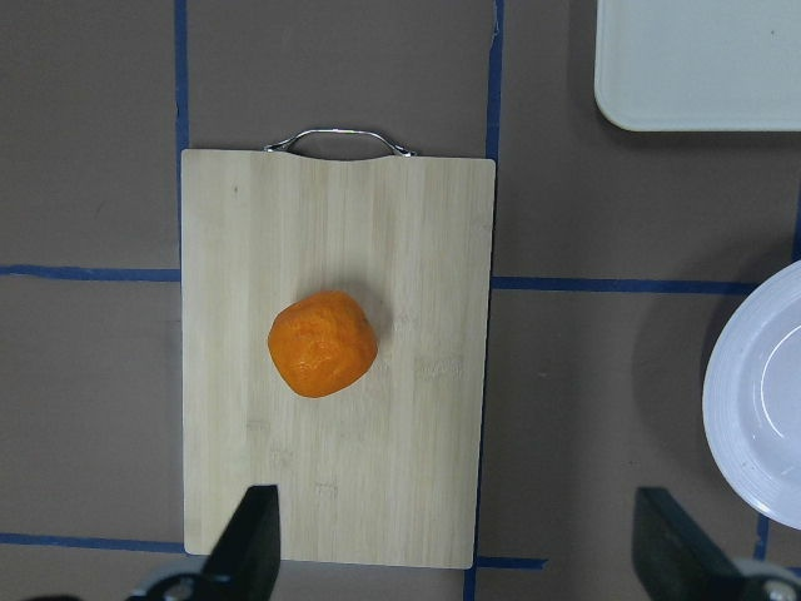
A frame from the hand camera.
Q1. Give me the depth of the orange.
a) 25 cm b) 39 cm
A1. b

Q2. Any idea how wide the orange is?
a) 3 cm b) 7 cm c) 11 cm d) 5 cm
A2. b

